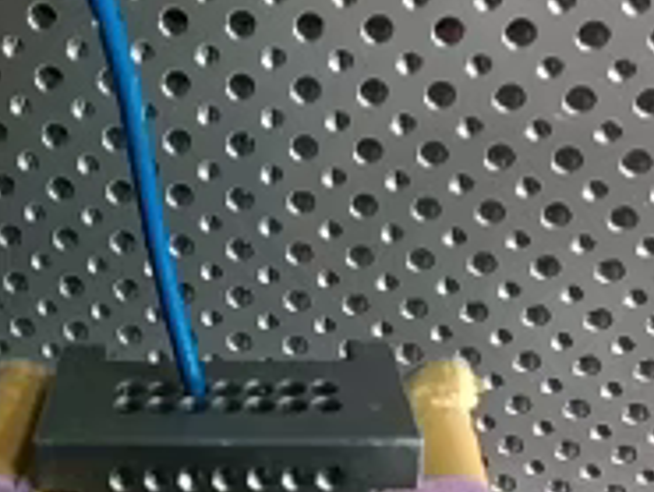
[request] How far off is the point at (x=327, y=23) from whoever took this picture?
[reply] 31.1 centimetres
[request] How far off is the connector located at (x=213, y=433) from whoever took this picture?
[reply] 11.2 centimetres
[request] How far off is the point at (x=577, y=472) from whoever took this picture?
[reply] 40.7 centimetres
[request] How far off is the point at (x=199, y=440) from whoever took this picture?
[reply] 11.1 centimetres
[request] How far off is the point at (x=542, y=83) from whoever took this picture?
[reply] 32.0 centimetres
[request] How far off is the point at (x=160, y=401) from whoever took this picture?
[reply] 11.7 centimetres
